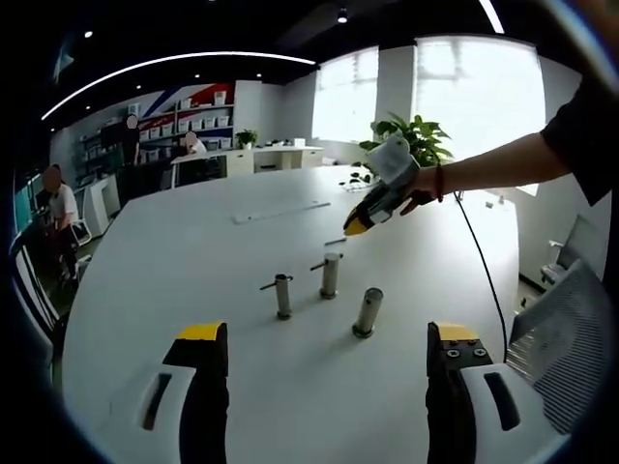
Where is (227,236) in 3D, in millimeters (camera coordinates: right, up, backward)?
(-208, -2, -415)

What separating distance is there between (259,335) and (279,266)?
0.465 ft

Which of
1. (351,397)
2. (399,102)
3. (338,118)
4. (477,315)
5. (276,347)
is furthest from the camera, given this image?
(338,118)

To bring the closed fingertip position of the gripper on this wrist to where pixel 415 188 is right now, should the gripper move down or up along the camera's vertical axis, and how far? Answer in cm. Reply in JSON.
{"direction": "up", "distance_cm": 13.5}

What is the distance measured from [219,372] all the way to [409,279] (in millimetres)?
323

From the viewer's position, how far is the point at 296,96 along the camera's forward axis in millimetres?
4428

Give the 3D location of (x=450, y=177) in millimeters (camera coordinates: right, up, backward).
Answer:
(200, 91, -268)

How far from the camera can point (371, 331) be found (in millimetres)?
224

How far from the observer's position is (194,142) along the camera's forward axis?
10.257 ft

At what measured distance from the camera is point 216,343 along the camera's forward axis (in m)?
0.078

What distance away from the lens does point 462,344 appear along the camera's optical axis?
70mm

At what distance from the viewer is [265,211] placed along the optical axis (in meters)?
0.554

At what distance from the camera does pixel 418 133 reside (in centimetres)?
73.9

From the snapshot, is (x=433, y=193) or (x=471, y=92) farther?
(x=471, y=92)

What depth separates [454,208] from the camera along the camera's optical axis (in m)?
0.750

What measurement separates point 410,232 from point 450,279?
0.636ft

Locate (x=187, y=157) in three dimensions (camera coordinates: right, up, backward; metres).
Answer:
(-2.196, 1.268, -2.607)

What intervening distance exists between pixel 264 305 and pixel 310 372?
0.114 metres

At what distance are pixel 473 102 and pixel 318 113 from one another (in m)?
3.302

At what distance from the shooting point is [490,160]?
214 millimetres

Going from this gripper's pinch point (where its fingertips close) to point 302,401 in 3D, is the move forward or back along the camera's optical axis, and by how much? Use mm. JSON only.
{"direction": "forward", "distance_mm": 30}

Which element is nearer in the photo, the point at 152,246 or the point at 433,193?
the point at 433,193

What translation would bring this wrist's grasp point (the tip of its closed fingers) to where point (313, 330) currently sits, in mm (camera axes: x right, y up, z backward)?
(-14, -56, -113)

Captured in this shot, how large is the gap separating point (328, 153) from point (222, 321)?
4.226 m

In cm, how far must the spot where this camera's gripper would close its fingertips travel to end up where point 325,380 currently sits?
10.3

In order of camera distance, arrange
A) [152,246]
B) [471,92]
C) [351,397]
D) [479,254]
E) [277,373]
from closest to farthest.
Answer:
[351,397] → [277,373] → [152,246] → [479,254] → [471,92]

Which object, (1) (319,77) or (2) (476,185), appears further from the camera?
(1) (319,77)
